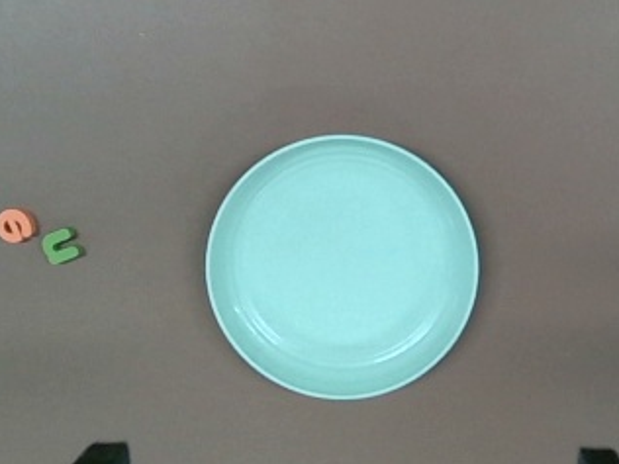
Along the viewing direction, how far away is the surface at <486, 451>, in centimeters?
about 60 centimeters

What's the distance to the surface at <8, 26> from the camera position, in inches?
about 23 inches

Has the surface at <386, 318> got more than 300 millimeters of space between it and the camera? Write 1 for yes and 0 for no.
1

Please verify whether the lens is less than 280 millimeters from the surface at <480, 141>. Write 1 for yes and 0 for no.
0

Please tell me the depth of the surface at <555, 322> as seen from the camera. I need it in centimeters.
about 57 centimeters

